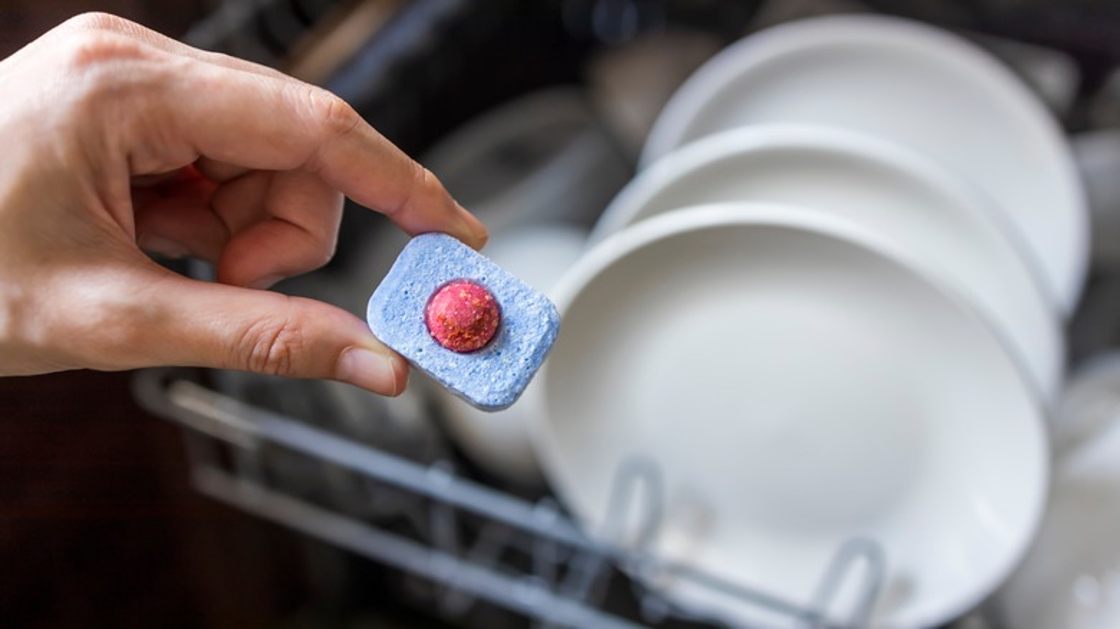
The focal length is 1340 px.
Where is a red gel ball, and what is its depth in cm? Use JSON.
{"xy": [463, 316], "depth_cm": 27.9}
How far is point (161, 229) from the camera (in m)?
0.341
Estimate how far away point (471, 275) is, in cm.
28.8
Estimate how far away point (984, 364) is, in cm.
40.7
